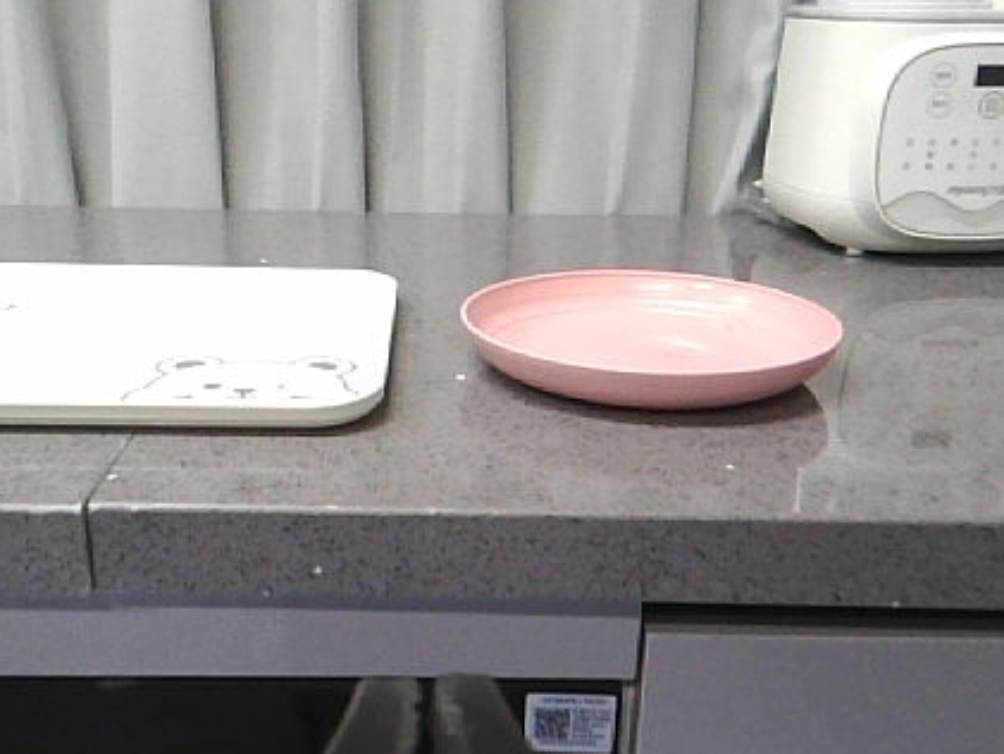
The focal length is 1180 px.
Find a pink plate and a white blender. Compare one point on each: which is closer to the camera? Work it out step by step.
Pink plate: at (659, 340), depth: about 66.0 cm
White blender: at (931, 122), depth: about 81.3 cm
Compare the depths: 66.0 < 81.3
Closer to the camera: pink plate
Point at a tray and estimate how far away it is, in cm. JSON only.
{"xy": [29, 344], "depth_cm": 65.0}
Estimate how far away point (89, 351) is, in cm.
63.7
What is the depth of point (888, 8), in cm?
82.3
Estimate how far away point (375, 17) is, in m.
1.005
